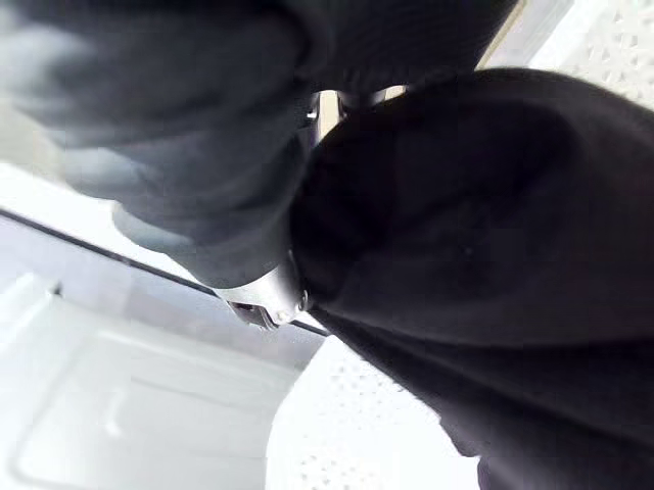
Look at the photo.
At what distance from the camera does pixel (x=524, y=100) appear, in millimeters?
Roughly 62mm.

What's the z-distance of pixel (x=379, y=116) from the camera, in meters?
I'd say 0.078m.

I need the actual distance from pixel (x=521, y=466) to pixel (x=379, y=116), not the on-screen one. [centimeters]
approx 8.4cm

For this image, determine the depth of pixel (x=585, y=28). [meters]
Estimated at 0.144m.

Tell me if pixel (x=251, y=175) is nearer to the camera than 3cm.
No

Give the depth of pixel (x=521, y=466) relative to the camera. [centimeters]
It's 6.2cm away.

